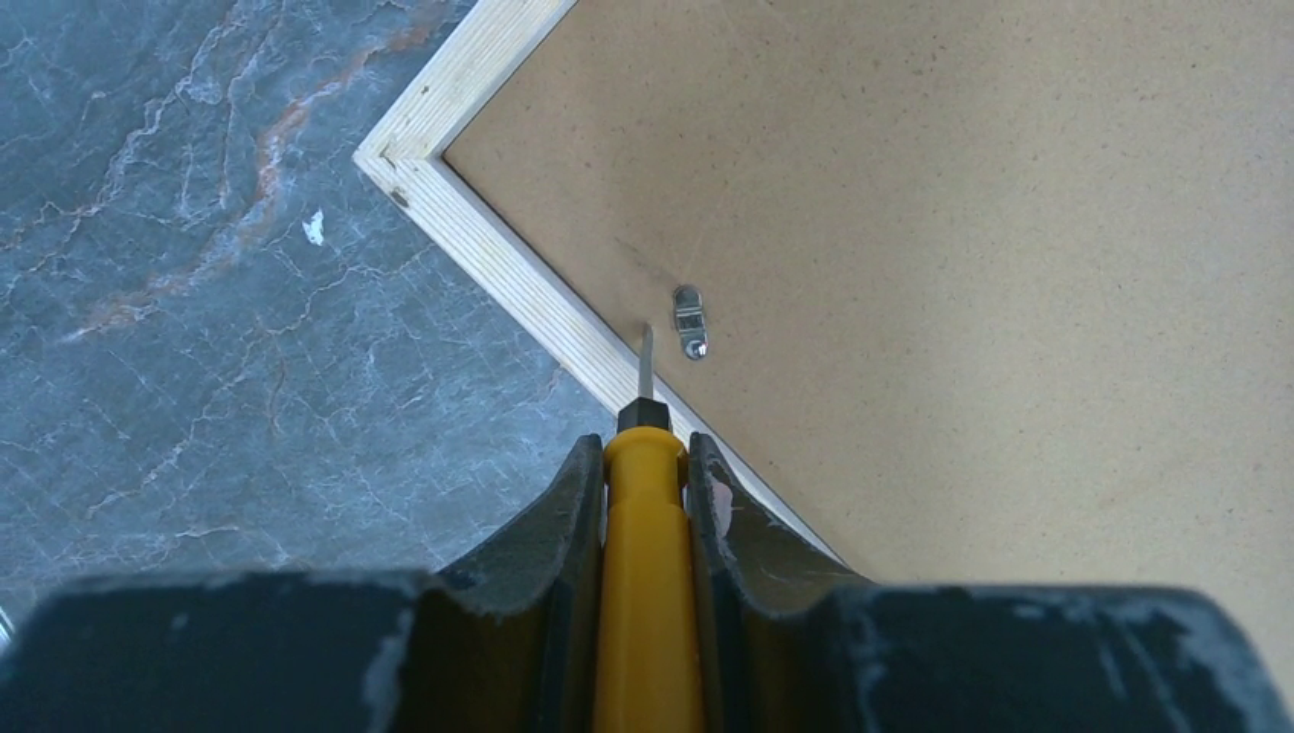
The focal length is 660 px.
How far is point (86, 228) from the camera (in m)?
0.21
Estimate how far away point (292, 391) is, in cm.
22.1
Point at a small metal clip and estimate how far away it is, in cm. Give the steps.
Location: (688, 316)
Endpoints: (683, 285), (695, 359)
Apparent size = √((695 - 683)² + (359 - 285)²) = 75 px
Actual size ≈ 2.2 cm
Depth = focal length · actual size / apparent size = 660 · 2.2 / 75 = 19.4 cm
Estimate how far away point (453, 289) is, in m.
0.21
